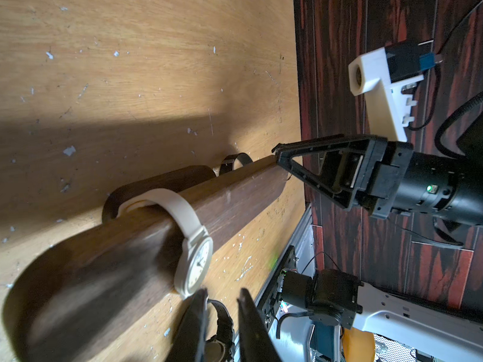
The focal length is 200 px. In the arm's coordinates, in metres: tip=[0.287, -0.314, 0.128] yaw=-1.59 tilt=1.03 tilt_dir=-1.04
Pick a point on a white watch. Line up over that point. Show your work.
White watch: pixel (194, 263)
Where the gripper would land: (183, 284)
Gap right in the picture: about 0.002 m
Gap up in the picture: about 0.011 m
Picture right, in the arm's axes = (cos(yaw), sin(yaw)) = (cos(-1.59), sin(-1.59)) = (-0.019, -1.000)
Picture up, in the arm's axes = (-sin(yaw), cos(yaw)) = (1.000, -0.019)
Move = gap right * picture right + gap up * picture up = 0.002 * (-0.019, -1.000) + 0.011 * (1.000, -0.019) = (0.011, -0.002) m
Goal = tip + move = (0.287, -0.314) + (0.011, -0.002) = (0.298, -0.316) m
Distance to move = sqrt(0.011^2 + (-0.002)^2) = 0.011 m
Lined up already (within 0.02 m)? 0.011 < 0.02, so yes
